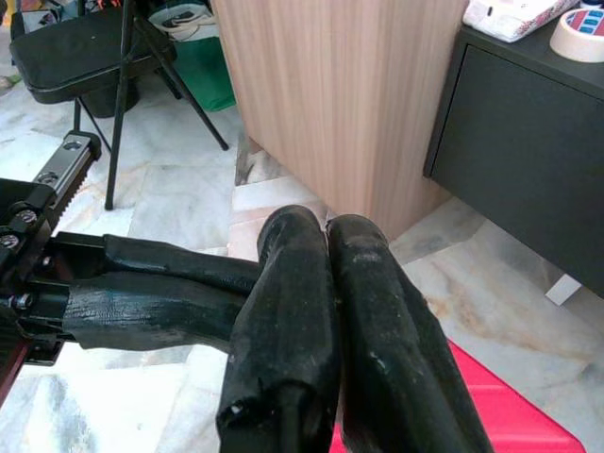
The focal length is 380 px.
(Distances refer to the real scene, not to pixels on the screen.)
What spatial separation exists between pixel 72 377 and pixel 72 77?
687 millimetres

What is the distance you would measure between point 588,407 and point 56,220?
96.4cm

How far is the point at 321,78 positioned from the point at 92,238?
61.7 centimetres

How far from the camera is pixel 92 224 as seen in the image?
111.8 cm

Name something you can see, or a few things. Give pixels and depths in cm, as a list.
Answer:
- black folding chair [76, 57]: 91.2 cm

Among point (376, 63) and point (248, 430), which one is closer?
point (248, 430)

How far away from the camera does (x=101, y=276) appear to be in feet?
0.417

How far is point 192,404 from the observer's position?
2.614 ft

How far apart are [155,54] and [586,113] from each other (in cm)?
87.3

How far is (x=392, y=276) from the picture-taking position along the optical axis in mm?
67

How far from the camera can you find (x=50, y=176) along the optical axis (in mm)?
132

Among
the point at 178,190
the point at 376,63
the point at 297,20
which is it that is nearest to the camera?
the point at 376,63

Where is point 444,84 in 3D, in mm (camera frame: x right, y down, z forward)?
(245, -235, 647)

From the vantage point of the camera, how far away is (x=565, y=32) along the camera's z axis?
49.2 centimetres

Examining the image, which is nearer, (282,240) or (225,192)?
(282,240)

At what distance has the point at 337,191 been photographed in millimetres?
869

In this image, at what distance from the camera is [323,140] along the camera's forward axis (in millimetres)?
801

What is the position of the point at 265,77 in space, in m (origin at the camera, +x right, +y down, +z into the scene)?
(-0.082, -0.325, 0.856)
